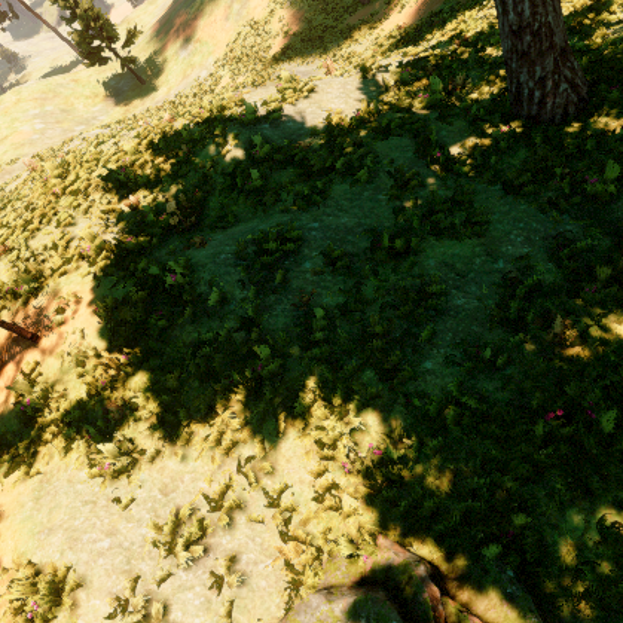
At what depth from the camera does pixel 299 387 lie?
21.9 feet

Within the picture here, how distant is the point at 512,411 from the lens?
239 inches

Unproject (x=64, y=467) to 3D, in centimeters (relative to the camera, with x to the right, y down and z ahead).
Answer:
(-378, 239, 701)

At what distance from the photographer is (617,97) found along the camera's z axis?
901 centimetres

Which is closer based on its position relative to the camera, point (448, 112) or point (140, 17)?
point (448, 112)

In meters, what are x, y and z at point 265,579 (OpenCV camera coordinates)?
(-0.58, 3.30, 5.68)

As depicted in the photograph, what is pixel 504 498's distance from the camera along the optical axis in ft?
18.0

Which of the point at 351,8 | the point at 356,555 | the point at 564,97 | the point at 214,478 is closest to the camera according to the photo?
the point at 356,555

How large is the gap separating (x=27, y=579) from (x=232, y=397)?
3.53 meters

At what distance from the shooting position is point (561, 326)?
21.7 feet

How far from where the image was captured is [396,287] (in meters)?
7.45

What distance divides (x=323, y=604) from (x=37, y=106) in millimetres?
45190

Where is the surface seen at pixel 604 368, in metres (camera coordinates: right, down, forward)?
(3.70, 0.73, 6.17)

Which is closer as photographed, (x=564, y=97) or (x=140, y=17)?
(x=564, y=97)

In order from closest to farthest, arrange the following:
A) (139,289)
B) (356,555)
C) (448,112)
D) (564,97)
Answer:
1. (356,555)
2. (139,289)
3. (564,97)
4. (448,112)

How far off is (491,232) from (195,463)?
18.9ft

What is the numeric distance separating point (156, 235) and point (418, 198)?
516 cm

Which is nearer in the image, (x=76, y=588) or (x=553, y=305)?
(x=76, y=588)

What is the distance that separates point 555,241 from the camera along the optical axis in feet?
24.9

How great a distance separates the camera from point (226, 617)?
538cm

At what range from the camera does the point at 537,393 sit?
19.9 feet

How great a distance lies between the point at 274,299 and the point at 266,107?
6.06m

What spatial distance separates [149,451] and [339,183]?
19.5ft
